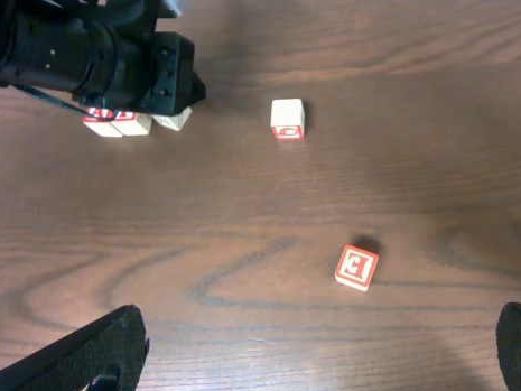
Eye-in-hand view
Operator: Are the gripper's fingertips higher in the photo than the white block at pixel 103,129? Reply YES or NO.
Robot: NO
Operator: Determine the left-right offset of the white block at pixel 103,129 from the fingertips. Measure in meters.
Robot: 0.238 left
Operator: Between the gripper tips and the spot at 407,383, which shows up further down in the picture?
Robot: the spot at 407,383
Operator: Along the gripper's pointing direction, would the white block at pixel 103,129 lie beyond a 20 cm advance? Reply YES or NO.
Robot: YES
